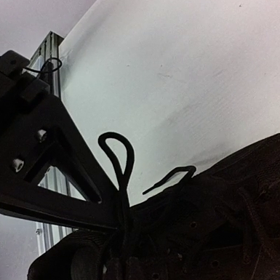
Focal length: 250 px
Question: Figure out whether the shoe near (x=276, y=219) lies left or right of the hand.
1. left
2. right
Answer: 2

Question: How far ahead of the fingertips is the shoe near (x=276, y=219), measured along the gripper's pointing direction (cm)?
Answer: 1.2 centimeters.

